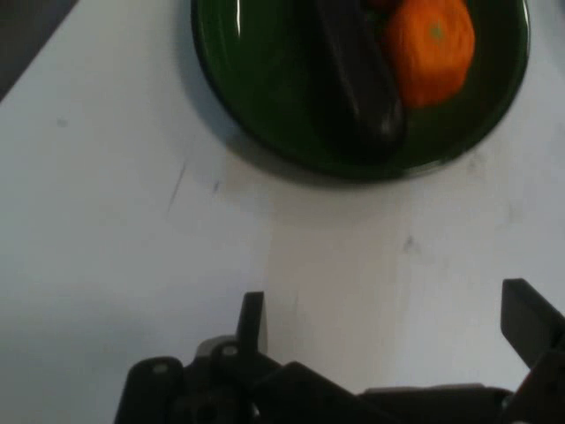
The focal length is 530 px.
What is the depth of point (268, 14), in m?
0.373
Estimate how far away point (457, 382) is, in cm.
32.9
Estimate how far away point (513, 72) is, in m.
0.359
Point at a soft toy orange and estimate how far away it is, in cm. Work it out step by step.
Position in the image: (428, 33)
Opposite edges: (387, 53), (473, 53)
Apparent size = 473 - 387 = 86 px
Actual size ≈ 5.3 cm
Depth = focal length · actual size / apparent size = 530 · 5.3 / 86 = 32.7 cm
